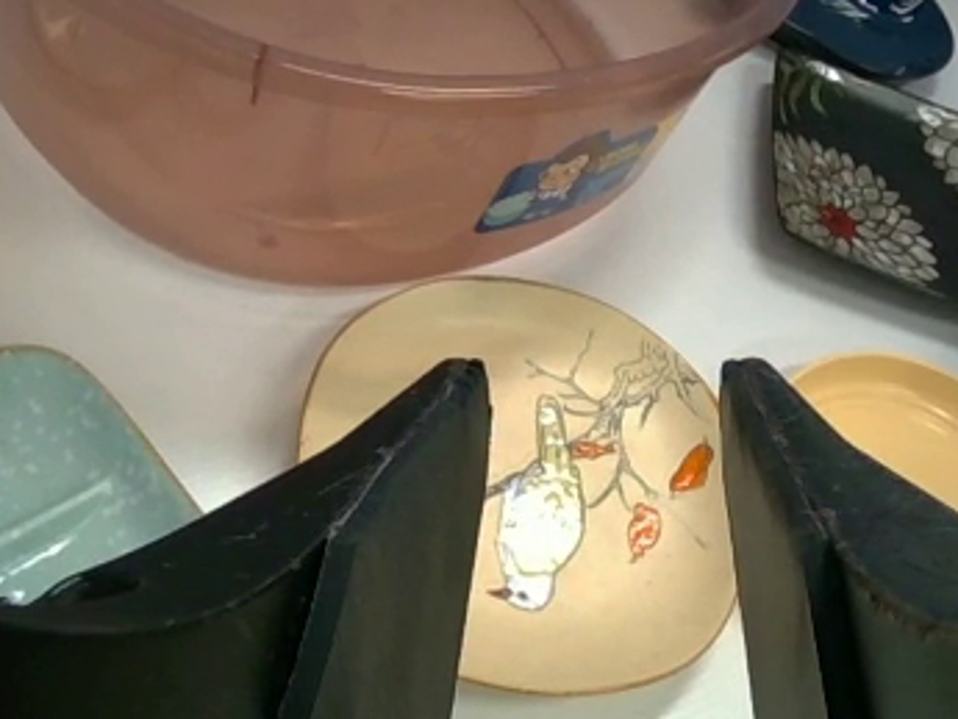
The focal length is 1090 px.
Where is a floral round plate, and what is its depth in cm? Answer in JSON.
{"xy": [606, 539], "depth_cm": 47.0}
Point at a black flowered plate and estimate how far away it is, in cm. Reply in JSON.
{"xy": [895, 184], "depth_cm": 71.9}
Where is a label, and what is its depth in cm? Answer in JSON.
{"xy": [587, 170], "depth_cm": 51.1}
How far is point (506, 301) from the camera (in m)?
0.515
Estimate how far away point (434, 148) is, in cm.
42.7
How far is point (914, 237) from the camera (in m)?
0.694
